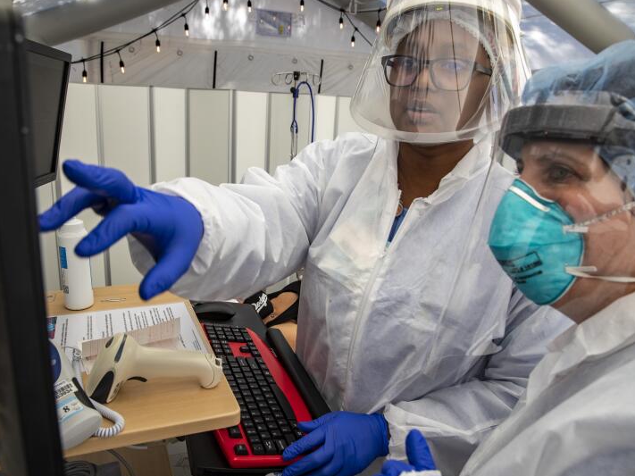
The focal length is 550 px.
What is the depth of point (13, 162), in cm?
32.5
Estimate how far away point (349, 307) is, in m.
0.842
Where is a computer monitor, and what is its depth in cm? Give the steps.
Position in the image: (46, 104)
Edges: (45, 183), (46, 45)
Span in pixels = √((46 − 45)² + (183 − 45)²) = 138 px
Actual span ≈ 25.7 cm
Depth = focal length × actual span ÷ span in pixels = 550 × 25.7 ÷ 138 = 102.4 cm
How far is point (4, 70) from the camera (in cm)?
31.8
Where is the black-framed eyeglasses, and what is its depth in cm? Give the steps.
Position in the image: (436, 71)
Edges: (384, 69), (490, 74)
Span in pixels = √((490 − 384)² + (74 − 69)²) = 106 px
Actual span ≈ 15.7 cm
Depth = focal length × actual span ÷ span in pixels = 550 × 15.7 ÷ 106 = 81.5 cm
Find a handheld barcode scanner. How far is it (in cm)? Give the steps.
Position in the image: (146, 367)
Edges: (91, 371), (220, 363)
Span in pixels = √((220 − 91)² + (371 − 363)²) = 129 px
Actual span ≈ 17.2 cm
Depth = focal length × actual span ÷ span in pixels = 550 × 17.2 ÷ 129 = 73.3 cm
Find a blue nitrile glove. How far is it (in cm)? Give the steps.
Position in the image: (131, 217)
Edges: (65, 174), (194, 254)
Span in pixels = √((194 − 65)² + (254 − 174)²) = 152 px
Actual span ≈ 16.9 cm
Depth = focal length × actual span ÷ span in pixels = 550 × 16.9 ÷ 152 = 61.2 cm
